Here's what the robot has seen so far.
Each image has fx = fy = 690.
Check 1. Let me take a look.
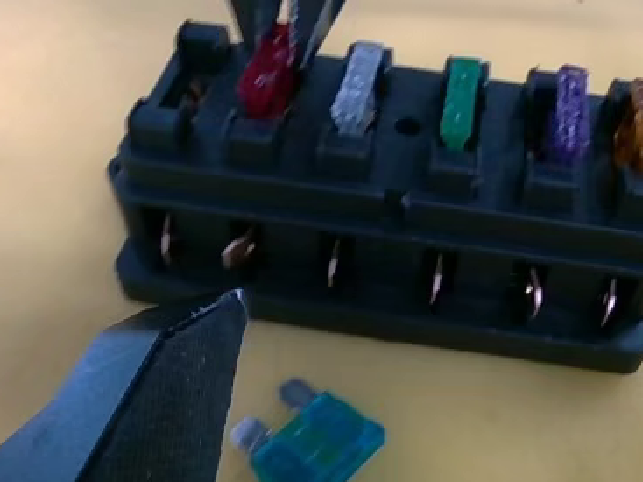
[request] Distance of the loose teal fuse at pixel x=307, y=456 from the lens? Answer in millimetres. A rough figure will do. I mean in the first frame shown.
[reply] Its depth is about 109 mm.
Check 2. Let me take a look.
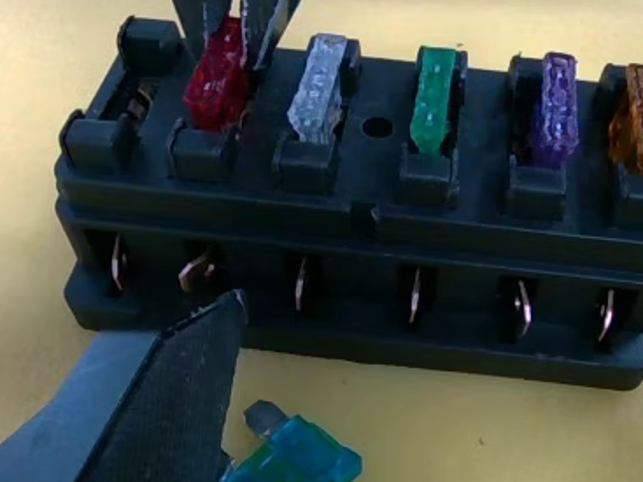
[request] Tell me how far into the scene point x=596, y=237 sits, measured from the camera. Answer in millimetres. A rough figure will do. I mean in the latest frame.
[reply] Maybe 97 mm.
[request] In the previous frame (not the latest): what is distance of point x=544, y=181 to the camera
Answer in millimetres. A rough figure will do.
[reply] That's 106 mm.
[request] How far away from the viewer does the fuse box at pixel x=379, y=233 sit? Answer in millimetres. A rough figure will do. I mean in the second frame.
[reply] About 104 mm.
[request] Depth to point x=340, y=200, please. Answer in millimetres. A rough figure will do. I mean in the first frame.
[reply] Roughly 113 mm from the viewpoint.
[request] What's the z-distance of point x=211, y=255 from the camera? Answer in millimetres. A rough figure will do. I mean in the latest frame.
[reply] Estimated at 113 mm.
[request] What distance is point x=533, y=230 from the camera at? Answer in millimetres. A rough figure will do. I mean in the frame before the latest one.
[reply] Looks like 109 mm.
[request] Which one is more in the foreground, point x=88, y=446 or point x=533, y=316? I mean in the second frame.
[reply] Point x=88, y=446 is the nearer one.
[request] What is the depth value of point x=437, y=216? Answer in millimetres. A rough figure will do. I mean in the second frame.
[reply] 101 mm or so.
